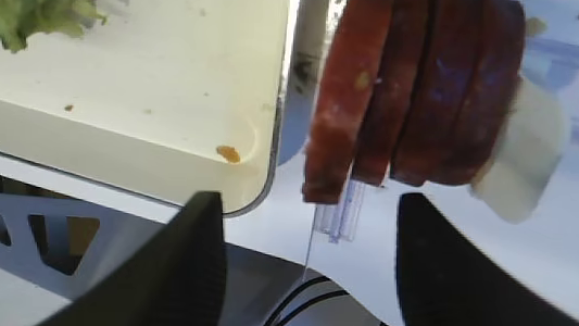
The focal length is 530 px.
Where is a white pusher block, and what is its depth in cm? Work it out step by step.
Position in the image: (526, 148)
Opposite edges: (495, 213), (552, 93)
Apparent size = √((552 - 495)² + (213 - 93)²) = 133 px
Actual size ≈ 3.7 cm
Depth = focal length × actual size / apparent size = 530 × 3.7 / 133 = 14.7 cm
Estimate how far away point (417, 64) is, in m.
0.134
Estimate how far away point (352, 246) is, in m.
0.239
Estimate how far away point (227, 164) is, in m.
0.233
